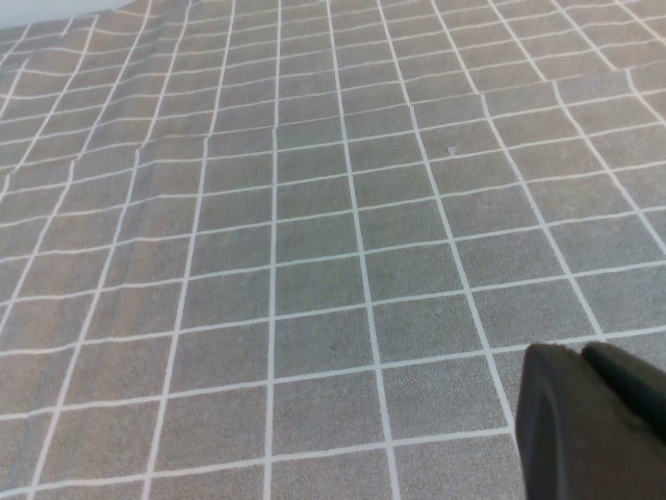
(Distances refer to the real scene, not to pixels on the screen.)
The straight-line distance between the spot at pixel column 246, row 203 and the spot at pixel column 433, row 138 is 144 mm.
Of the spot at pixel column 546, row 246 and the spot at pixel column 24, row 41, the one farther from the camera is the spot at pixel column 24, row 41.
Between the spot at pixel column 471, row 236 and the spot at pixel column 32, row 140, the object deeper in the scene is the spot at pixel column 32, row 140.
